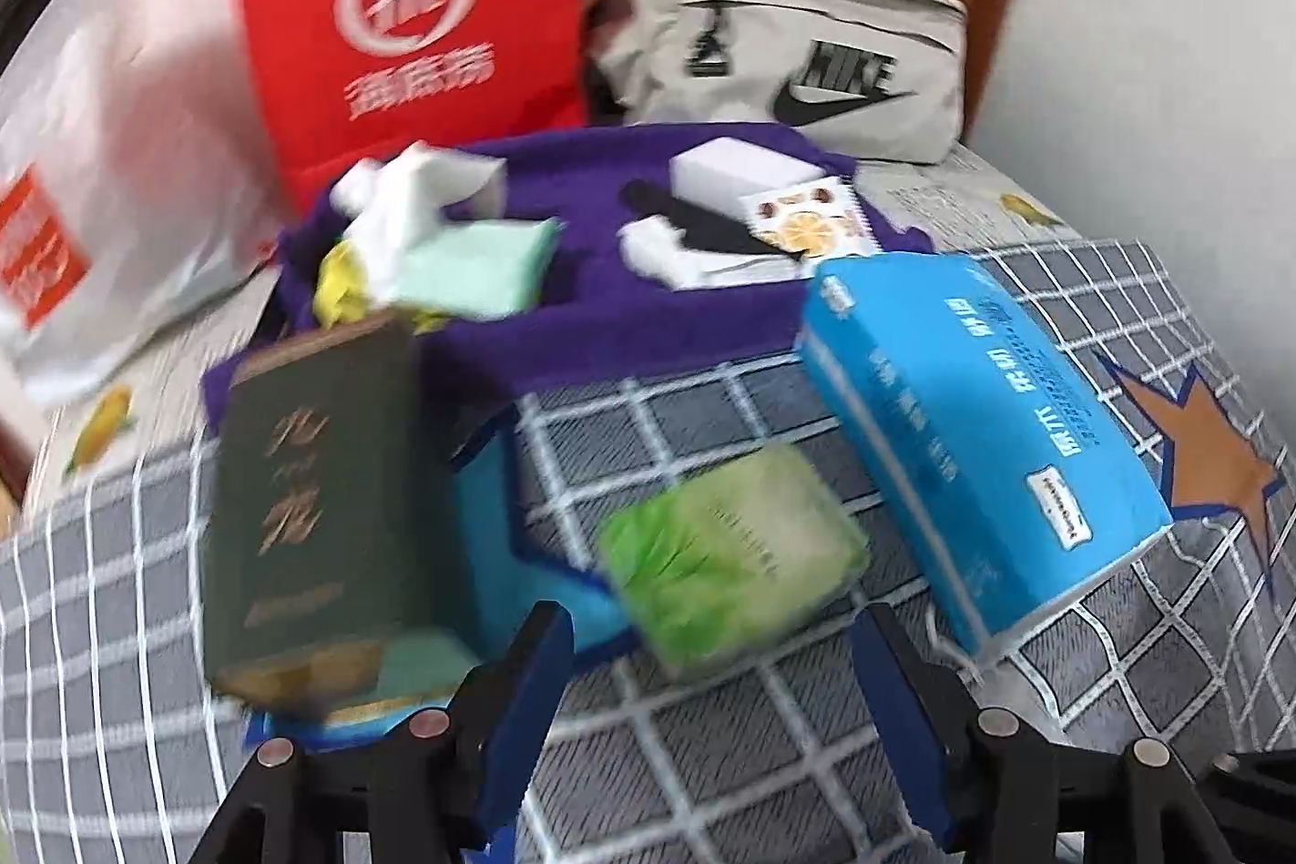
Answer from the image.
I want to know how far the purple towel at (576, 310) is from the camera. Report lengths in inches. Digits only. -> 8.1
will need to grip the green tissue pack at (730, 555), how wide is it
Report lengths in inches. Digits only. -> 3.0
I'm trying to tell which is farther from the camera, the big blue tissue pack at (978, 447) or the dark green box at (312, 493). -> big blue tissue pack
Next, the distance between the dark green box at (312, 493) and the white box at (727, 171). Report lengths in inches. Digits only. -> 10.9
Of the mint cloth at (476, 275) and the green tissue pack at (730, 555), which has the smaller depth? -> green tissue pack
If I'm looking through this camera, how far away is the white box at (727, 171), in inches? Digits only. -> 11.7
